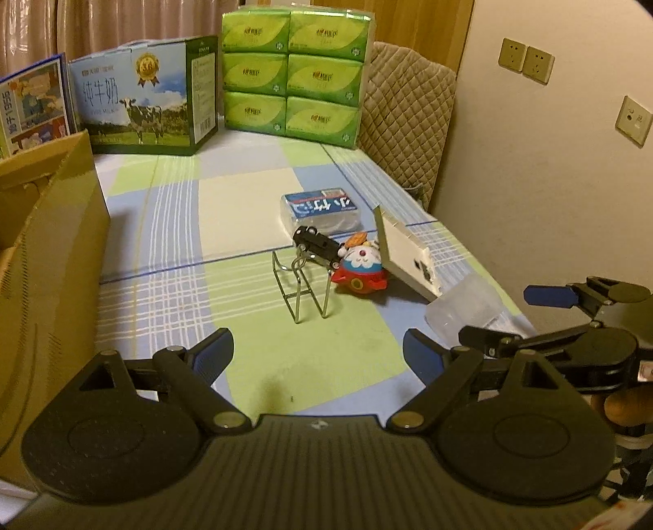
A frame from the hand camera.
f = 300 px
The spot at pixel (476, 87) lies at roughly 71.4 cm from the camera.
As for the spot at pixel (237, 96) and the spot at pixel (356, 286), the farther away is the spot at pixel (237, 96).
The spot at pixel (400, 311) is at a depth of 28.4 cm.
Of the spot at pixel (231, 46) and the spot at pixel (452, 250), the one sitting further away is the spot at pixel (231, 46).
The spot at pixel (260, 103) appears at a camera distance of 50.9 cm.
